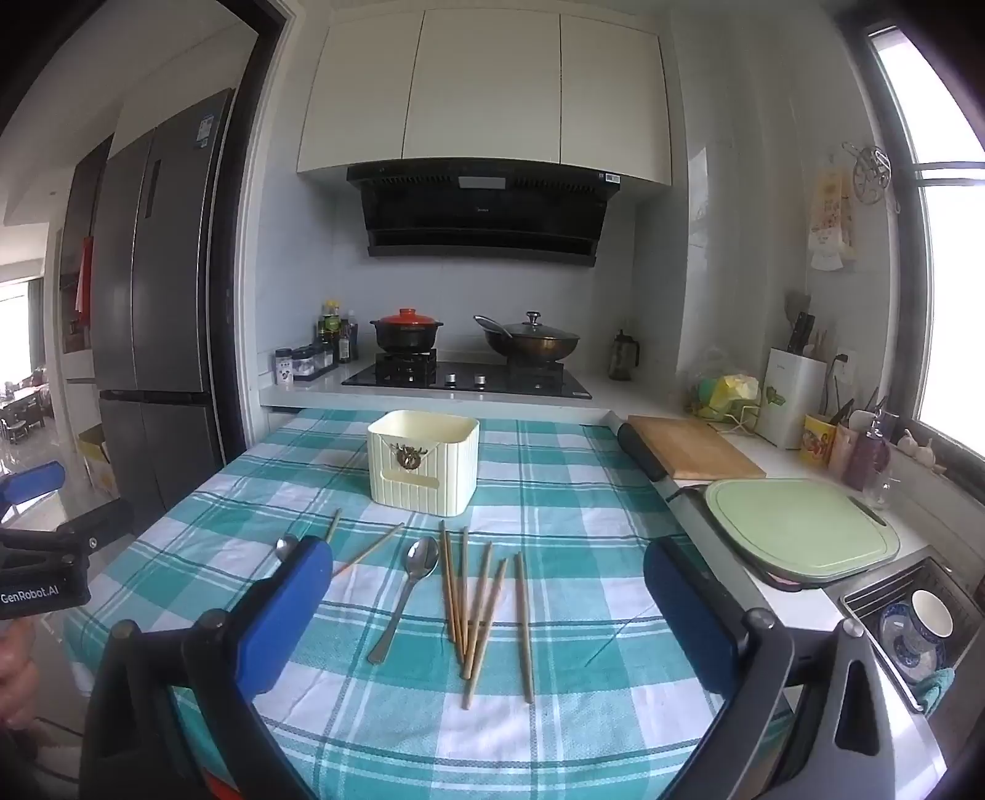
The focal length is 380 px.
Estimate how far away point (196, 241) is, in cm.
79.3
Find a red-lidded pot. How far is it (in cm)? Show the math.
Location: (408, 332)
Opposite edges: (375, 330), (436, 330)
Size in the image = 436 - 375 = 61 px
True size: about 20.7 cm
Depth = focal length * true size / size in the image = 380 * 20.7 / 61 = 129.0 cm
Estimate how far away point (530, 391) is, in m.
1.121
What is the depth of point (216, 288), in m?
0.837
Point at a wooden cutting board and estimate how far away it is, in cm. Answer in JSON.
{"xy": [692, 451], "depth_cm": 67.4}
